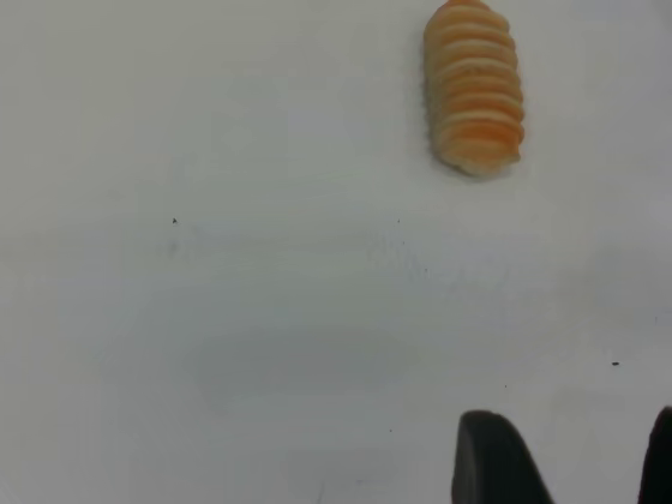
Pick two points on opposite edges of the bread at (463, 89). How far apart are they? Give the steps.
Actual size ≈ 6.7 cm
Edge pixels: (424, 94), (520, 82)
Size in the image = sqrt((520 - 424)^2 + (94 - 82)^2) = 97 px
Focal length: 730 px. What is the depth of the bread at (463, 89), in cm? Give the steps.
Distance = focal length * actual size / size in the image = 730 * 6.7 / 97 = 50.4 cm
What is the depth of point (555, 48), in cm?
57.1
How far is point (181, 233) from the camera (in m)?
0.503
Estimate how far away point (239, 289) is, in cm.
48.4
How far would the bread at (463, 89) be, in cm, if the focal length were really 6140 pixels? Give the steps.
Distance = focal length * actual size / size in the image = 6140 * 6.7 / 97 = 424.1 cm
